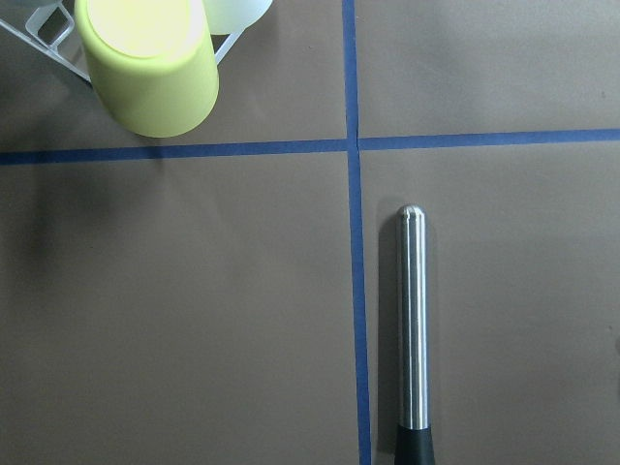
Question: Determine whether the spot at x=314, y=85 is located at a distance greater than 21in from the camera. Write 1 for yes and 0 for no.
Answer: 0

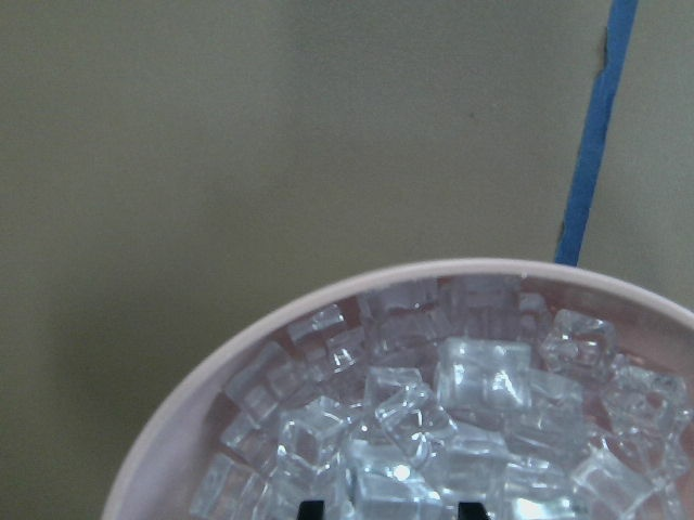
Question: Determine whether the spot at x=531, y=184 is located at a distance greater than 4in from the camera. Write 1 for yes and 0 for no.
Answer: 1

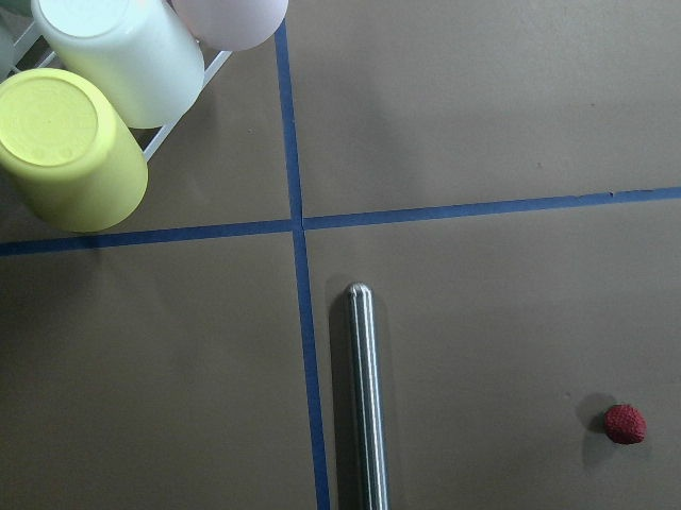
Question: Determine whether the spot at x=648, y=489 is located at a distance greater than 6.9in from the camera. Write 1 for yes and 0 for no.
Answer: 1

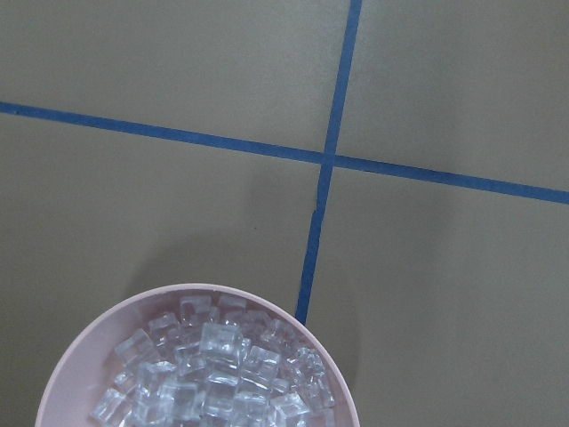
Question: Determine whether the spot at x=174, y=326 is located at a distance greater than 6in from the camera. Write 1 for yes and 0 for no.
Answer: 1

